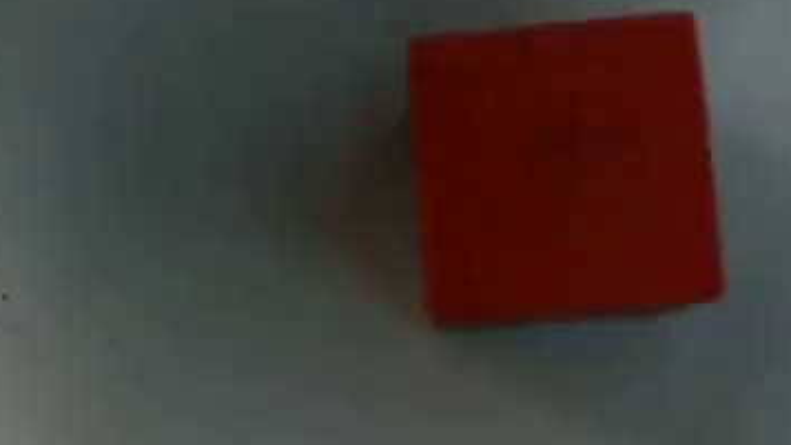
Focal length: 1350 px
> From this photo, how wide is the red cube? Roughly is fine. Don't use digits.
Two inches
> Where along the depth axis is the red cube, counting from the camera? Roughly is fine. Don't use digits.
Nine inches
